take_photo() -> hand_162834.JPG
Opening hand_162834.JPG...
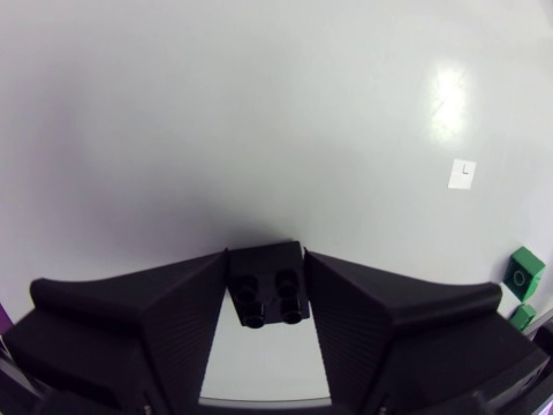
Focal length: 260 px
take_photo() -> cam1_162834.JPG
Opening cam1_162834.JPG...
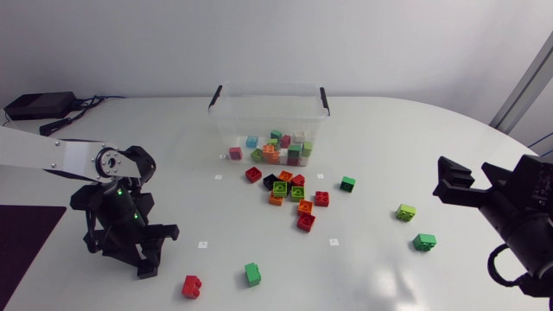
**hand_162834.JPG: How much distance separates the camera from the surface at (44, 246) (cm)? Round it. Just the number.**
11

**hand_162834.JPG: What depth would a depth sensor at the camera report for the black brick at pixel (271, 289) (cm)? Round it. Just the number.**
10

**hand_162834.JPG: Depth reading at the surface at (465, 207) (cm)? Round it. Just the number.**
12

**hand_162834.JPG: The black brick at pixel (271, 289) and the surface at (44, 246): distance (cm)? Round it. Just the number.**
14

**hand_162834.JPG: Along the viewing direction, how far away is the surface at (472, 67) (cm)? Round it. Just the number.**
9

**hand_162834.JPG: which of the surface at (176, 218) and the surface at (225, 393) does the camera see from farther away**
surface at (225, 393)

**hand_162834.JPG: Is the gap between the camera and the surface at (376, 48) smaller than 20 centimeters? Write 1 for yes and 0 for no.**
1

